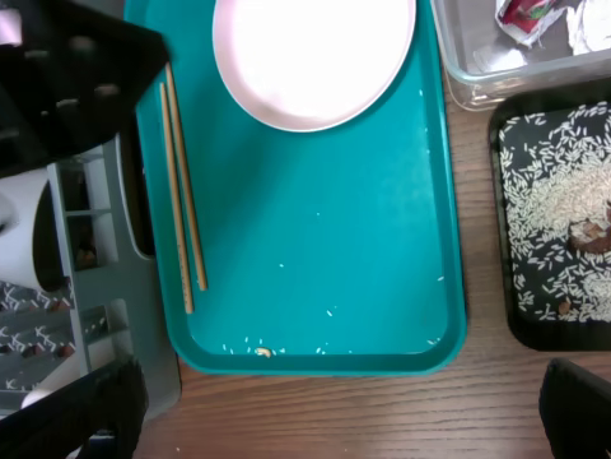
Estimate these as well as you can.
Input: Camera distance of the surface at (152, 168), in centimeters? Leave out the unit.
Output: 43.9
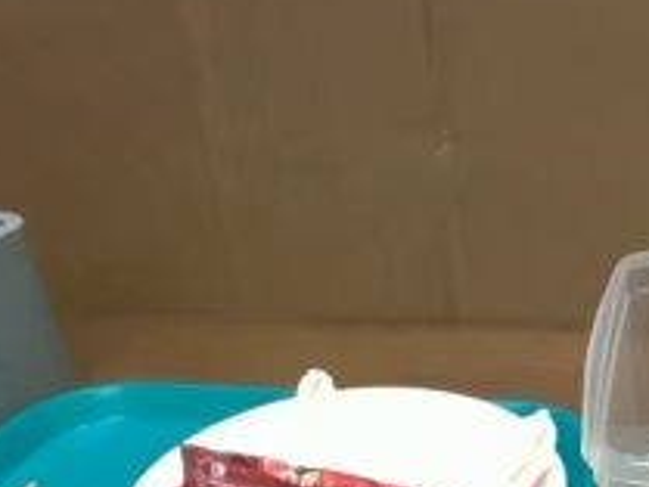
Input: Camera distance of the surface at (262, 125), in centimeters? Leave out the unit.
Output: 64.9
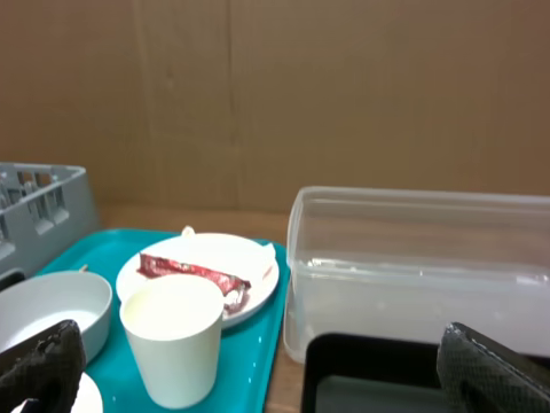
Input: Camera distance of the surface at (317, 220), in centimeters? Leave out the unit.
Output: 45.9
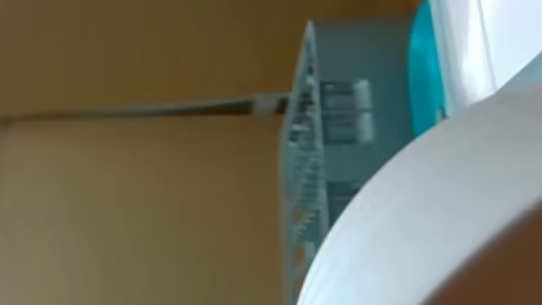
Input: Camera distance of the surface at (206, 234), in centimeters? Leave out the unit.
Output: 118.5
